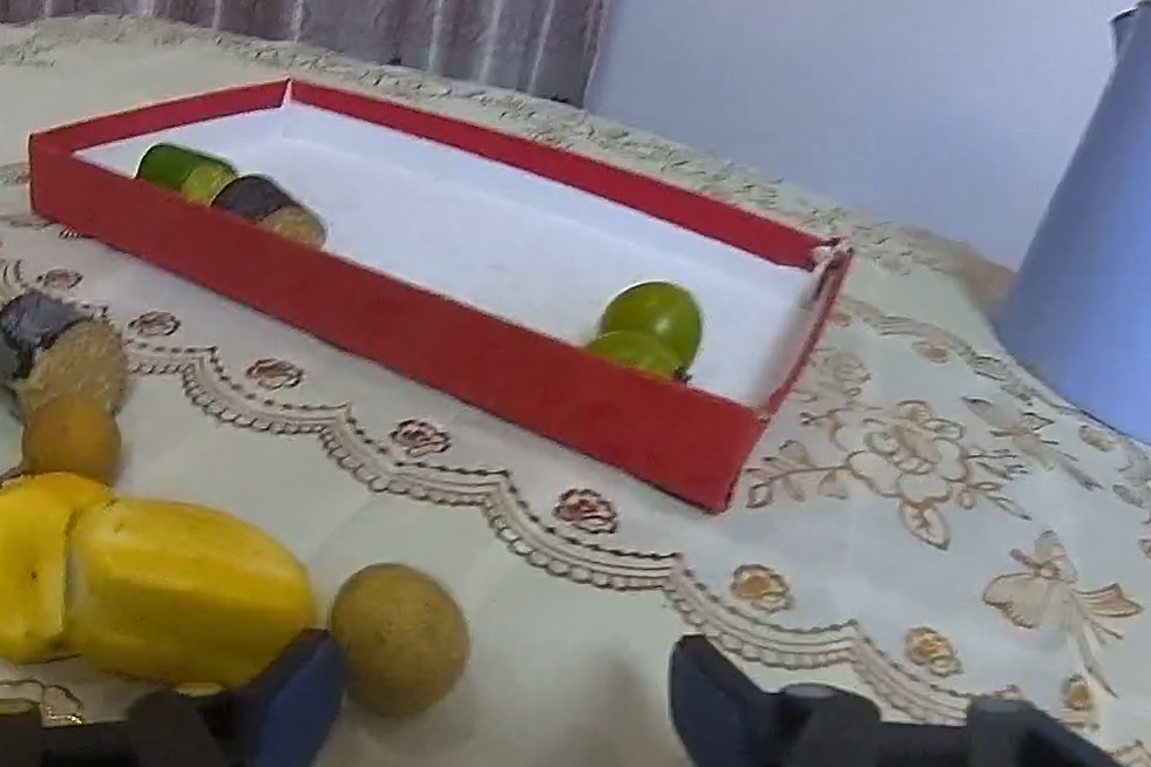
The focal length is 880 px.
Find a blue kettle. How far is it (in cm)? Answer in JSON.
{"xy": [1137, 299], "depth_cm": 36.4}
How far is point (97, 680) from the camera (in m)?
0.16
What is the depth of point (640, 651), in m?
0.20
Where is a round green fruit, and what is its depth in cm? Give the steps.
Pixel: (655, 310)
Endpoints: (616, 295), (700, 343)
Apparent size = √((700 - 616)² + (343 - 295)²) = 97 px
Physical size ≈ 3.2 cm
Distance = focal length · physical size / apparent size = 880 · 3.2 / 97 = 29.0 cm
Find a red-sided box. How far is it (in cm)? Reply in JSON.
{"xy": [473, 257], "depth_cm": 36.6}
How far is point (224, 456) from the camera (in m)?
0.23
